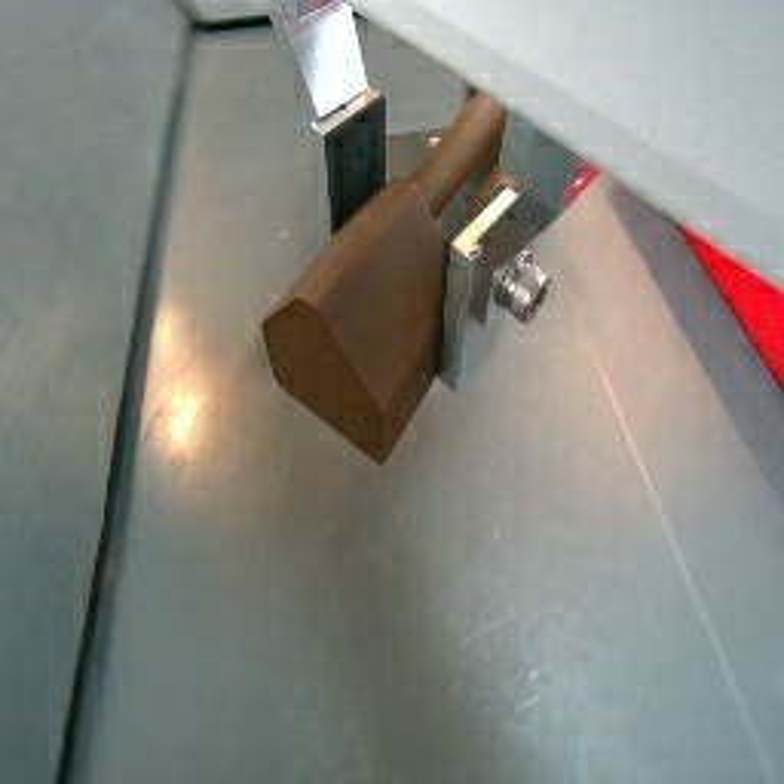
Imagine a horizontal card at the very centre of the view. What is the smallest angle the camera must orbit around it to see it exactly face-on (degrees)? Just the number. 37
